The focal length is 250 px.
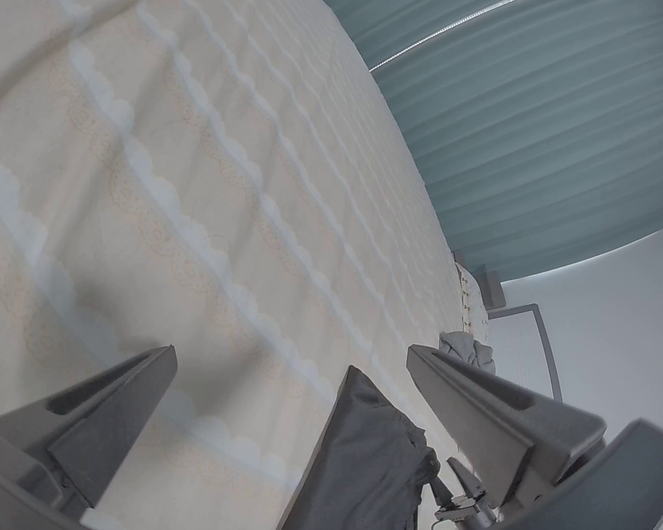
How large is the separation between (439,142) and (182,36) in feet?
5.02

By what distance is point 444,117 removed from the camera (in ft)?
4.10

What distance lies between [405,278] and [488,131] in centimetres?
130.9

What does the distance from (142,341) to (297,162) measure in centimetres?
21.4

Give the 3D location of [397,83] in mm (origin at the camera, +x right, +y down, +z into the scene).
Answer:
(412, -1004, 1197)

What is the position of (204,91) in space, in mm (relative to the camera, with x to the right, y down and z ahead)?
(-97, -135, 151)

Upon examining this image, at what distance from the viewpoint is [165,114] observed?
12.2cm

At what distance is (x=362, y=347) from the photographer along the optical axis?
28.4cm

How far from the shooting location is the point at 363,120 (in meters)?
0.52

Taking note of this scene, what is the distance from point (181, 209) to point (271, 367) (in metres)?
0.12

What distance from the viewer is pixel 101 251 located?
8.9 cm

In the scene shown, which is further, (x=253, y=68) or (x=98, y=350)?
(x=253, y=68)

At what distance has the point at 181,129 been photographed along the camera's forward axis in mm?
132

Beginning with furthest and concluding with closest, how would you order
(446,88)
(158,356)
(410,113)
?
1. (410,113)
2. (446,88)
3. (158,356)

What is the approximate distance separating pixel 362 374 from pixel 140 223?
9.33 inches

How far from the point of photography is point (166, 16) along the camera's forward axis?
0.12m

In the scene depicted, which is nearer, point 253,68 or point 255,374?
point 255,374

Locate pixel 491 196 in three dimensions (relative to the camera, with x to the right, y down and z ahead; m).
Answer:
(1.023, -0.398, 1.444)

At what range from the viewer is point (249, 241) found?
0.17m

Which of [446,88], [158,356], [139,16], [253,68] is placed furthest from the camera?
[446,88]

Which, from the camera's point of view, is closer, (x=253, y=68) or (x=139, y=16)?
(x=139, y=16)

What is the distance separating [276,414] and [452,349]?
60.4 cm

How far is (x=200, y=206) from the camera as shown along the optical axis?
142mm
